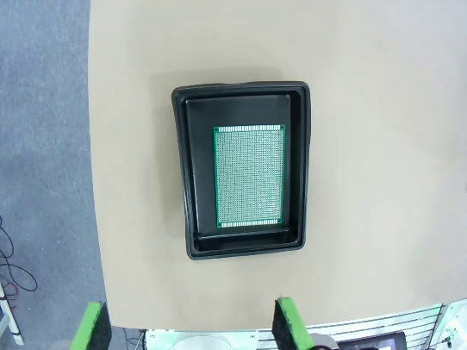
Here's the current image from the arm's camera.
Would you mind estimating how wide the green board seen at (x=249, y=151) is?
about 8.0 centimetres
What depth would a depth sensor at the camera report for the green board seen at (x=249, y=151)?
about 33.7 centimetres
